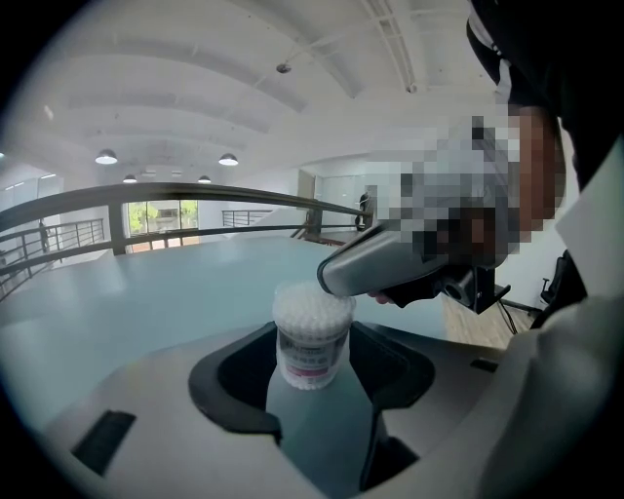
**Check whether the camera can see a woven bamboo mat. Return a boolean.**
false

**Give the pixel coordinates of the cotton swab container.**
313,335

